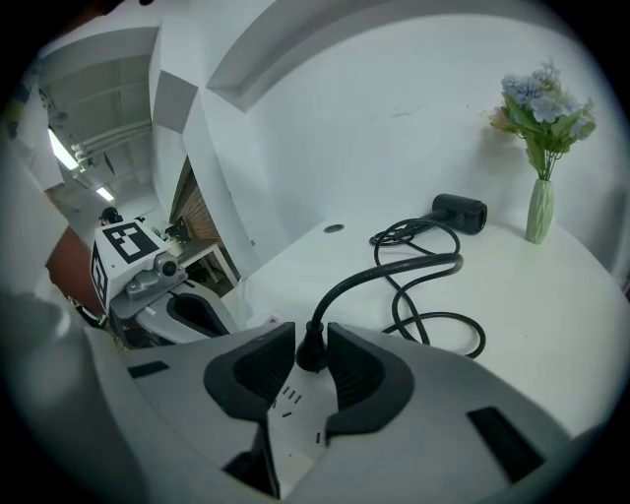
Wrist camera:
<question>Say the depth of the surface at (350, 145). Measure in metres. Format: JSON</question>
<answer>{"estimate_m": 0.397}</answer>
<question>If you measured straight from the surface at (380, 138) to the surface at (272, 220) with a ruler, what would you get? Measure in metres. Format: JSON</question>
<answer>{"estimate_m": 0.568}</answer>
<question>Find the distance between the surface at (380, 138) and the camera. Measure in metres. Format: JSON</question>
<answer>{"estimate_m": 0.344}</answer>
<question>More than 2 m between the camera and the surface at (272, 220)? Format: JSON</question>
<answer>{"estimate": false}</answer>
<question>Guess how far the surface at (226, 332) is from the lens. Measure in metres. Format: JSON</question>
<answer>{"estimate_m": 0.123}</answer>
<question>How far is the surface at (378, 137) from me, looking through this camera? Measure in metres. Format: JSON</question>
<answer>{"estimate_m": 0.344}</answer>
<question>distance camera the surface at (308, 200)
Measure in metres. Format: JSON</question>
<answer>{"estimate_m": 0.596}</answer>
